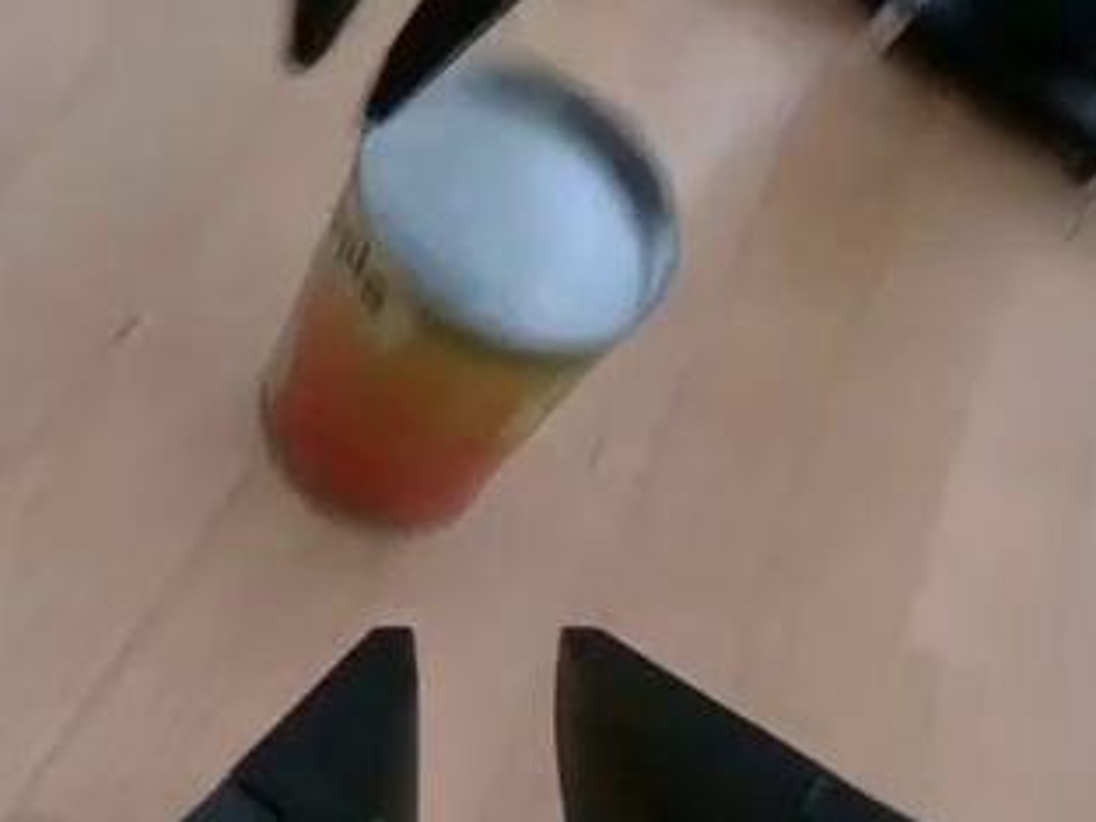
the can at (x=495, y=264) real width (m):
0.059
